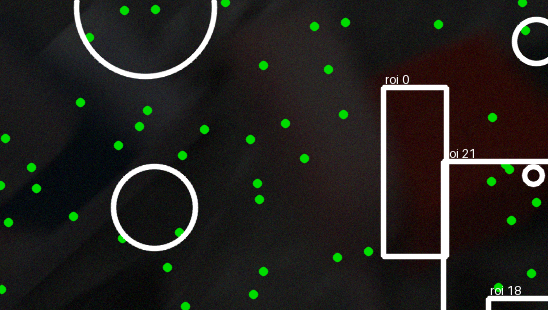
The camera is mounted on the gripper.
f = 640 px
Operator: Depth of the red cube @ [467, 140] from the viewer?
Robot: 8.6 inches.
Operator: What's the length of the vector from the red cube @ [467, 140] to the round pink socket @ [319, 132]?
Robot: 2.1 inches.
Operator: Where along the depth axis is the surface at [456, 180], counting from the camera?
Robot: 8.3 inches.
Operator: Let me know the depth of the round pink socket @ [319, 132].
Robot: 8.3 inches.
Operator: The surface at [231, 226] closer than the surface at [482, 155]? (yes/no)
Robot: No.
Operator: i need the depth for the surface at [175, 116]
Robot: 11.9 inches.
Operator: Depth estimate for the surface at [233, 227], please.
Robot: 12.2 inches.
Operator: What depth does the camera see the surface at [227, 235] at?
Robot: 12.2 inches.
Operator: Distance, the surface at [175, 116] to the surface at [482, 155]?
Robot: 5.7 inches.
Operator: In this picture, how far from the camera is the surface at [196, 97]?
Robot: 12.5 inches.
